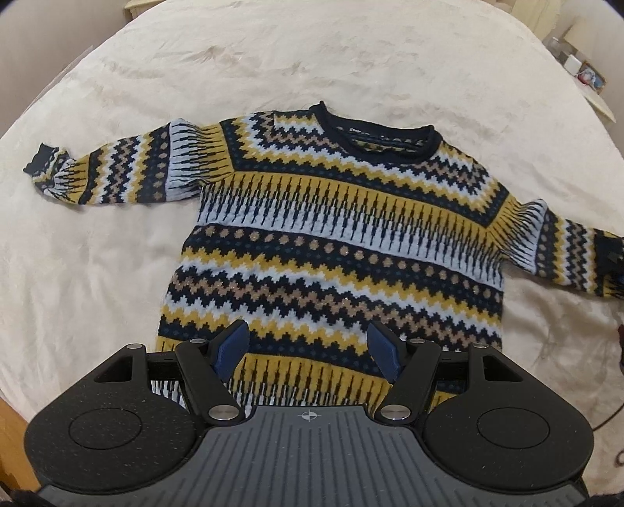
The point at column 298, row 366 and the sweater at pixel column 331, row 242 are 14 centimetres apart.
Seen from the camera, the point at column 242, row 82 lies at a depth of 41 centimetres.
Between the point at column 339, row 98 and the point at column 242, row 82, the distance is 17 centimetres.
